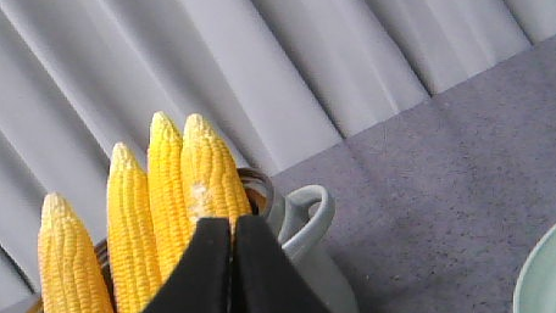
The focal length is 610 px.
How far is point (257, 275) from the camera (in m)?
0.092
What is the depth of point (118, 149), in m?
0.530
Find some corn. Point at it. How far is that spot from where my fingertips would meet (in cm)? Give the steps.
Where the fingertips would meet: pixel (231, 262), depth ~ 12.0 cm
Corn: pixel (77, 302), depth ~ 45.5 cm
Forward = object depth - fingertip depth = 45.5 - 12.0 = 33.5 cm
Right of the fingertips ~ -11.5 cm
Down from the fingertips ~ 11.3 cm
Total distance = sqrt(forward**2 + right**2 + down**2) = sqrt(33.5**2 + (-11.5)**2 + 11.3**2) = 37.2 cm
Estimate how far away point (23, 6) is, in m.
0.829
